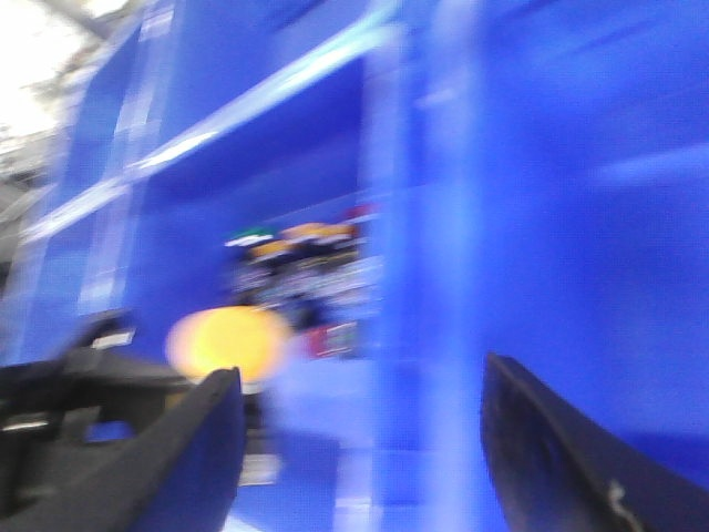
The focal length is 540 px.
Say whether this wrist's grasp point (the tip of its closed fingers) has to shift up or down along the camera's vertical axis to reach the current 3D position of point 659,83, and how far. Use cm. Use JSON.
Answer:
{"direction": "up", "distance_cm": 14.5}

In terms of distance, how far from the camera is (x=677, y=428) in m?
0.31

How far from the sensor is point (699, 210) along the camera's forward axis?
1.184ft

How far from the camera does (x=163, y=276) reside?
2.004 ft

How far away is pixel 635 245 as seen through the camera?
366mm

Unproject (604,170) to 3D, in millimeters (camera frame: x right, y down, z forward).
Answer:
(171, -56, 371)

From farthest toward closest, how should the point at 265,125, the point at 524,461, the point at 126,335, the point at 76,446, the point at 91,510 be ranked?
the point at 265,125, the point at 126,335, the point at 76,446, the point at 524,461, the point at 91,510

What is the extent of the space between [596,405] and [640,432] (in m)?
0.04

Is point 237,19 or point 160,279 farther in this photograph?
point 237,19

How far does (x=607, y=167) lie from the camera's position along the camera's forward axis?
0.37 meters

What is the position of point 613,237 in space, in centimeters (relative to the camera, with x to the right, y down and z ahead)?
(17.2, -1.0, 36.1)

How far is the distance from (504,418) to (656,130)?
0.36 metres

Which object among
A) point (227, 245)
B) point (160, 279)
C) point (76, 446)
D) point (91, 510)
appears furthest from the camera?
point (227, 245)

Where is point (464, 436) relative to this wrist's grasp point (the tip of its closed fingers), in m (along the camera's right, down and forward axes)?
(0.041, 0.039, 0.097)

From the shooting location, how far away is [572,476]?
0.242ft

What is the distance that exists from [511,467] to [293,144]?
16.94 inches

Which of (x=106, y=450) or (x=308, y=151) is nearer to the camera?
(x=106, y=450)

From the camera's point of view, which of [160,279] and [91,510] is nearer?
[91,510]

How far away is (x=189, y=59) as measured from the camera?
66.6cm

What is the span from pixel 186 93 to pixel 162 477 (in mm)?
640

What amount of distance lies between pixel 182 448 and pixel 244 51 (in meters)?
0.71

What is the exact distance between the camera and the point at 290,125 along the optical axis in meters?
0.47

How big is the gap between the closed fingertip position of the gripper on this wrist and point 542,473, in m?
0.04

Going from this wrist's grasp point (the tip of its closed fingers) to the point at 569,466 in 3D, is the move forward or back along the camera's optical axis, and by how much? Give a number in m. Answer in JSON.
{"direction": "back", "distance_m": 0.041}

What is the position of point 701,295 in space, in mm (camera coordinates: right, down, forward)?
(218, 26, 342)

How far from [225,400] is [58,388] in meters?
0.18

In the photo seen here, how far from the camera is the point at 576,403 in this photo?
29.6 centimetres
